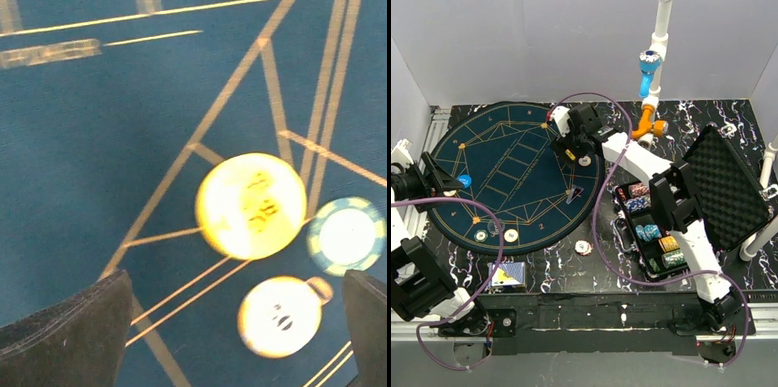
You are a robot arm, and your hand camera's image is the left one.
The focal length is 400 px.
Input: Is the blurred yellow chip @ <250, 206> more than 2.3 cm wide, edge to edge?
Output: yes
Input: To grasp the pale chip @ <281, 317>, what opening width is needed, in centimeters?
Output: 4 cm
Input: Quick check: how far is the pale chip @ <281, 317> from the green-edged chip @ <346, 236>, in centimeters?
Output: 5 cm
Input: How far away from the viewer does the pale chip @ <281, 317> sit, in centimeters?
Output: 20 cm
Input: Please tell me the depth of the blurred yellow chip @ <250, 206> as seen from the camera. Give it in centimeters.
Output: 19 cm
